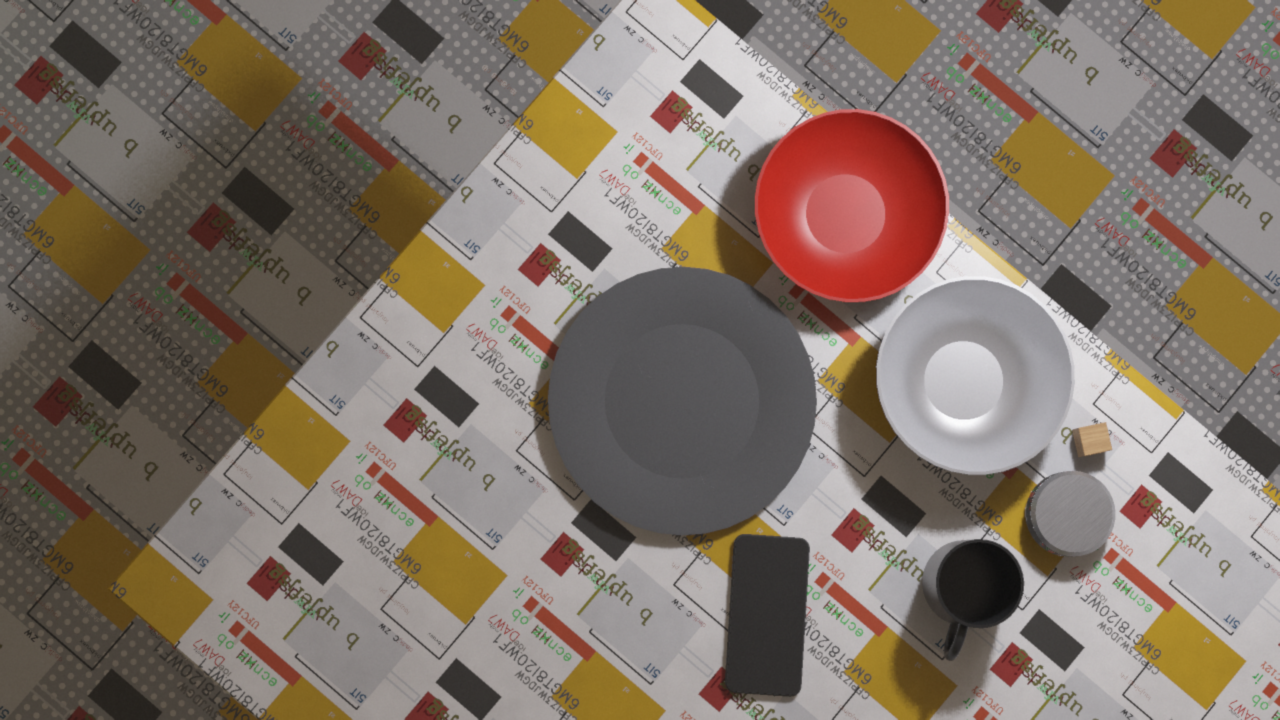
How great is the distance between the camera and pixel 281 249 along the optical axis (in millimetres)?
2937

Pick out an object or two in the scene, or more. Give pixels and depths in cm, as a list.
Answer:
- block (1092, 439): 220.6 cm
- phone (767, 615): 220.1 cm

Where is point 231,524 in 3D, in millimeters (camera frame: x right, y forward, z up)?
(-408, 2203, -164)

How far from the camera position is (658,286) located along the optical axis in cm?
222.3

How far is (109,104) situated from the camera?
2.95 metres

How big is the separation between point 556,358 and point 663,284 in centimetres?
13.1

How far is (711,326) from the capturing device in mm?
2230

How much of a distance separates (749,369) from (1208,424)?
0.97 meters

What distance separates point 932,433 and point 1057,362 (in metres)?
0.14

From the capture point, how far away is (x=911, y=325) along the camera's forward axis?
220.9 cm

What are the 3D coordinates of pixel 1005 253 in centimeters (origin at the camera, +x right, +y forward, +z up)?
(49.1, 296.5, 14.3)

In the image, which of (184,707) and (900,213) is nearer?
(900,213)

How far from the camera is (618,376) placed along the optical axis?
2224mm

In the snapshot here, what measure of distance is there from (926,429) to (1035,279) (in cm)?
80.7

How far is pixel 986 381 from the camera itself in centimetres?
223.4

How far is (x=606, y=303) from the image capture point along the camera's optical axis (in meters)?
2.22
